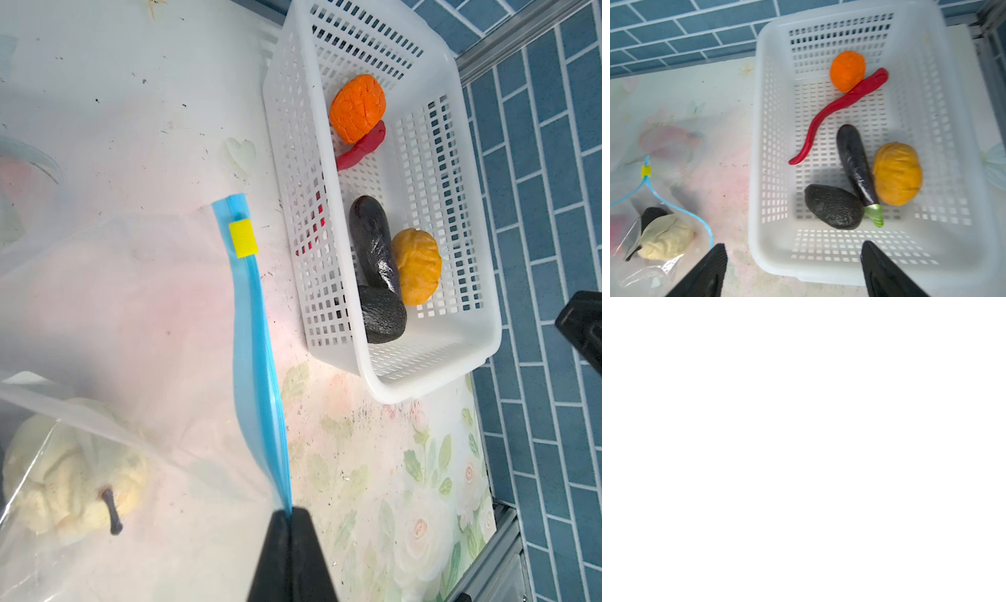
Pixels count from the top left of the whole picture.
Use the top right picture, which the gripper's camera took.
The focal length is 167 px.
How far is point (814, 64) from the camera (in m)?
0.331
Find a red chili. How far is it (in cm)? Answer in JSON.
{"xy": [839, 103], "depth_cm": 31.0}
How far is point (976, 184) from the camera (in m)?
0.180
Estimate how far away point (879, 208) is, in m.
0.250
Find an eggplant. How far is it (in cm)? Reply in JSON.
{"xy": [855, 165], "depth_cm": 25.3}
